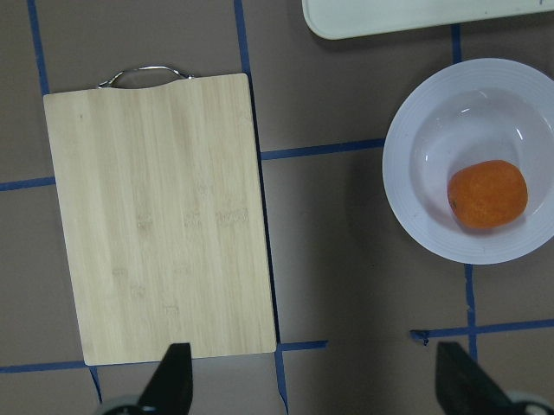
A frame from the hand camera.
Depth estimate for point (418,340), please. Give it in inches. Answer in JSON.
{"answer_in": 20.3}
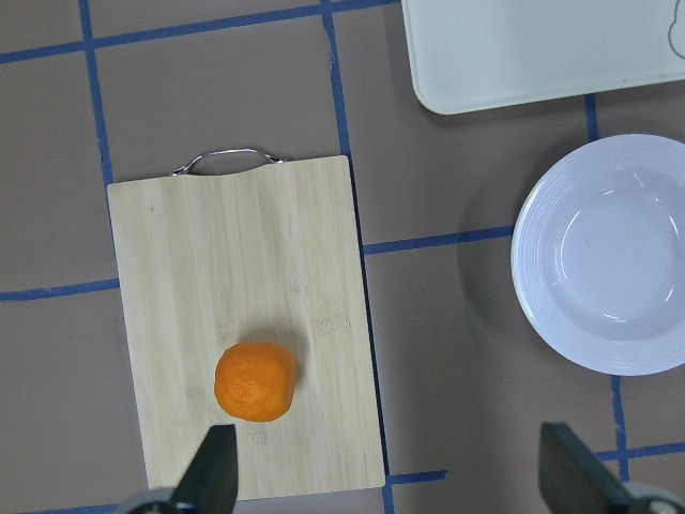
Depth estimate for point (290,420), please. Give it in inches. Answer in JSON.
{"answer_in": 19.9}
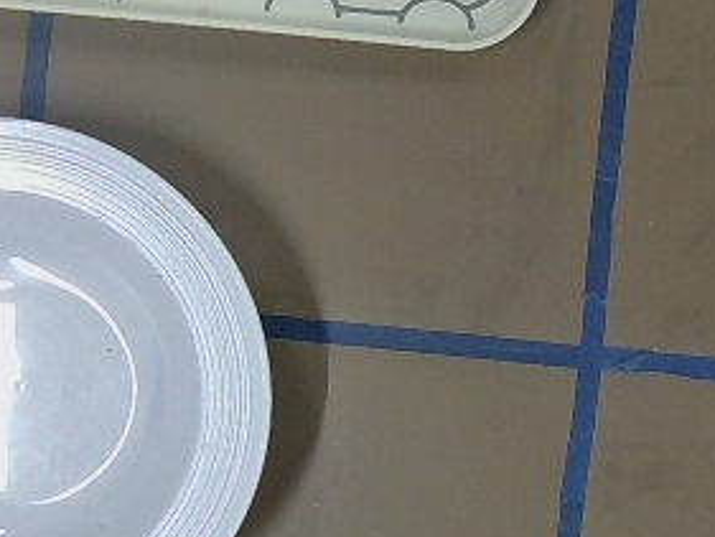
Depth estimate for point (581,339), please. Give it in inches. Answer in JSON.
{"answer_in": 19.6}
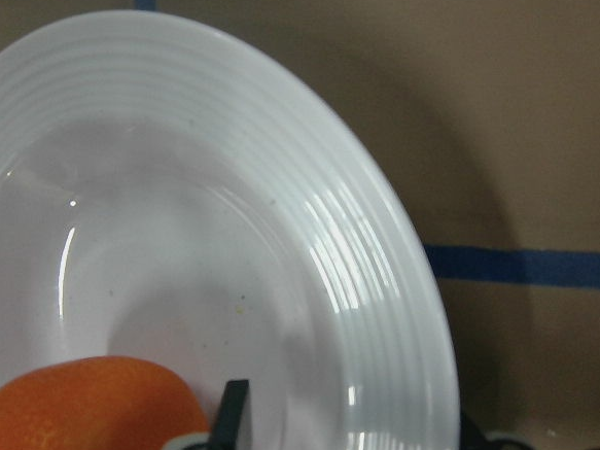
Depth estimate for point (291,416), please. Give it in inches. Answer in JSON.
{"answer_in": 6.2}
